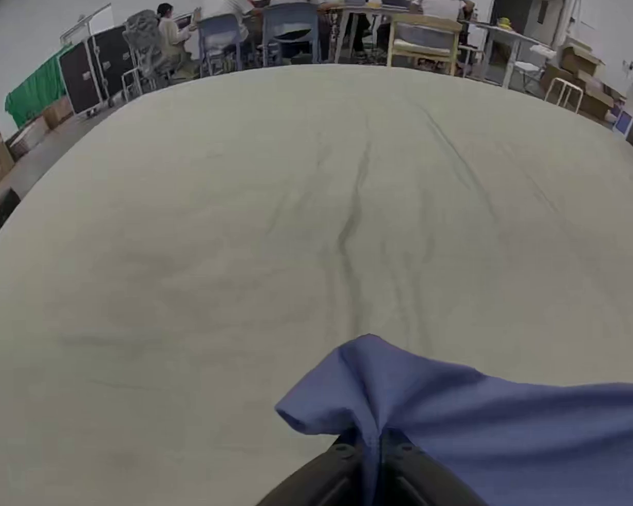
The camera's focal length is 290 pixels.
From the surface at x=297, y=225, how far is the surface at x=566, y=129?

approx. 80.3 centimeters

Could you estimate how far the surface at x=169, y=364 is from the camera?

approx. 20.1 centimeters

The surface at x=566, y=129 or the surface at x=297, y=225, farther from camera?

the surface at x=566, y=129

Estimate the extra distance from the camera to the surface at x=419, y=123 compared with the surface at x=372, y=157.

approx. 9.0 centimeters

